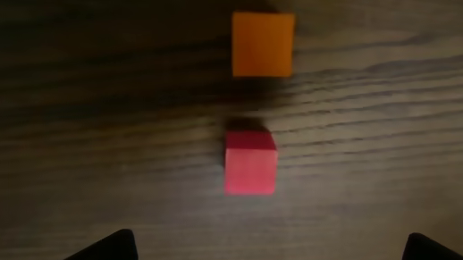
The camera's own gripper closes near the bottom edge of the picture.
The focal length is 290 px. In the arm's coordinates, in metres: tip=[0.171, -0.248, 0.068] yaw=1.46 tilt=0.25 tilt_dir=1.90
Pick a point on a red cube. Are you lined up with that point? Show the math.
Red cube: at (251, 155)
Where the gripper would land: (249, 175)
Offset right in the picture ≈ 0.001 m
Offset up in the picture ≈ 0.010 m
Picture right, in the arm's axes = (cos(yaw), sin(yaw)) = (cos(1.46), sin(1.46)) = (0.111, 0.994)
Picture up, in the arm's axes = (-sin(yaw), cos(yaw)) = (-0.994, 0.111)
Move = offset right × picture right + offset up × picture up = 0.001 × (0.111, 0.994) + 0.010 × (-0.994, 0.111) = (-0.010, 0.002) m
New position = tip + move = (0.171, -0.248) + (-0.010, 0.002) = (0.161, -0.246) m
Length of the move = √((-0.010)² + 0.002²) = 0.010 m
Lined up (within 0.02 m)? 0.010 < 0.02, so yes
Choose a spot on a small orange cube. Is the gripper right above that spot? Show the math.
Small orange cube: at (264, 30)
Where the gripper would land: (249, 175)
Offset right in the picture ≈ 0.007 m
Offset up in the picture ≈ 0.068 m
Picture right, in the arm's axes = (cos(yaw), sin(yaw)) = (cos(1.46), sin(1.46)) = (0.111, 0.994)
Picture up, in the arm's axes = (-sin(yaw), cos(yaw)) = (-0.994, 0.111)
Move = offset right × picture right + offset up × picture up = 0.007 × (0.111, 0.994) + 0.068 × (-0.994, 0.111) = (-0.067, 0.015) m
New position = tip + move = (0.171, -0.248) + (-0.067, 0.015) = (0.104, -0.233) m
Length of the move = √((-0.067)² + 0.015²) = 0.069 m
Lined up (within 0.02 m)? 0.069 ≥ 0.02, so no
